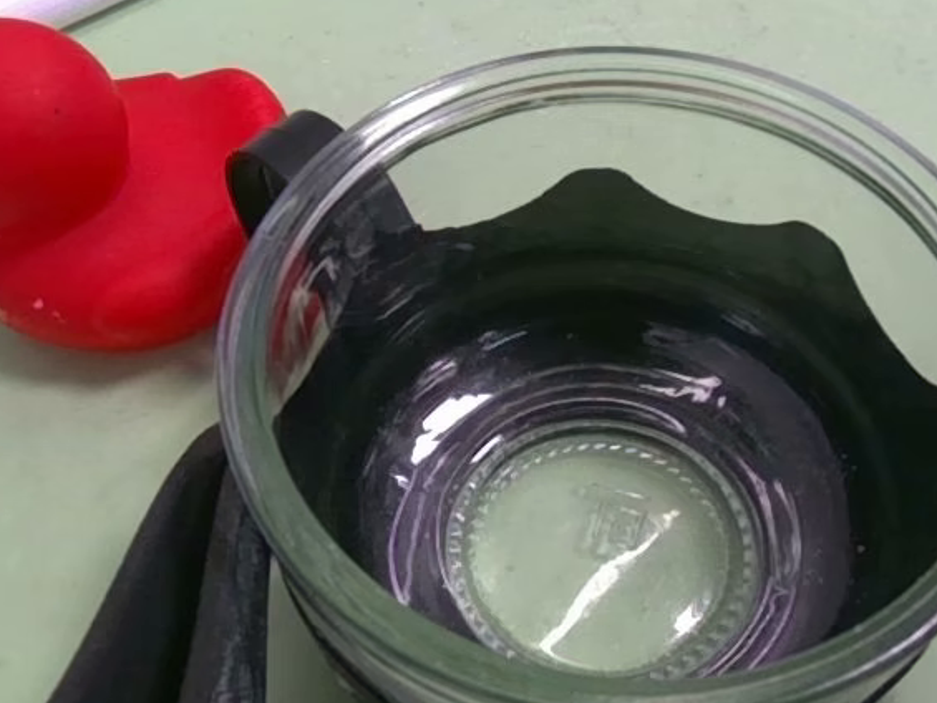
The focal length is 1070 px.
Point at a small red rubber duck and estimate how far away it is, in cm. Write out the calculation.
Location: (62, 158)
Edge pixels: (22, 331), (100, 66)
Size in the image = √((100 − 22)² + (331 − 66)²) = 276 px
Physical size ≈ 3.7 cm
Depth = focal length × physical size ÷ size in the image = 1070 × 3.7 ÷ 276 = 14.3 cm
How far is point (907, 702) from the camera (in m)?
0.132
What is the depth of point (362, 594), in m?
0.088
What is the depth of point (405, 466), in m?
0.127
